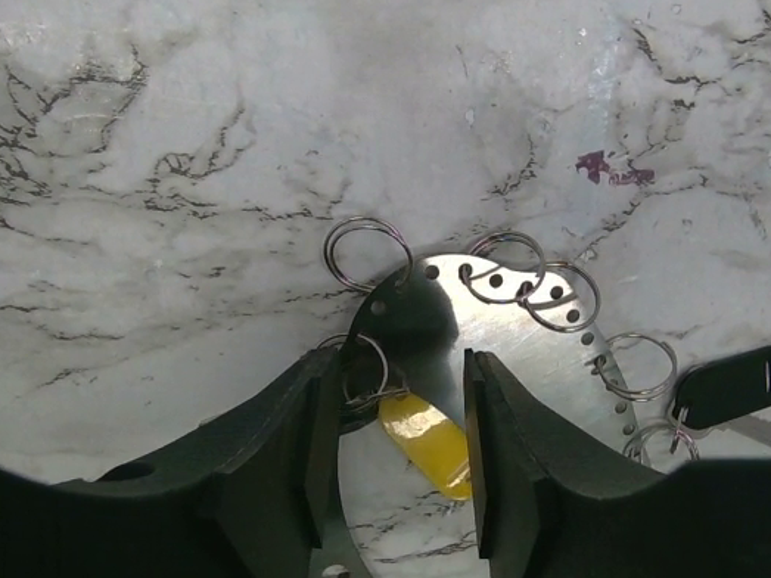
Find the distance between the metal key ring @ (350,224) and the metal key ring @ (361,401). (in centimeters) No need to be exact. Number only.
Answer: 5
